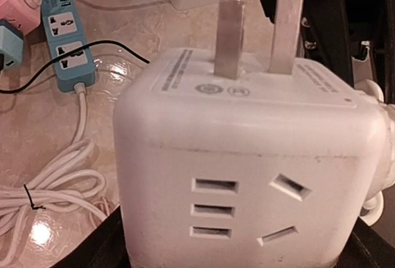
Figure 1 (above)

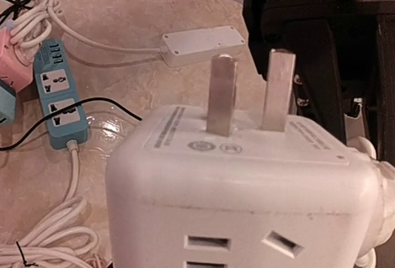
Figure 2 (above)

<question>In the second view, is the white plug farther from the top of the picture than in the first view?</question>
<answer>yes</answer>
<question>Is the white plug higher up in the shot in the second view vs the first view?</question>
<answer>no</answer>
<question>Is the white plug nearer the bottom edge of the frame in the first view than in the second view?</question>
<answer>no</answer>
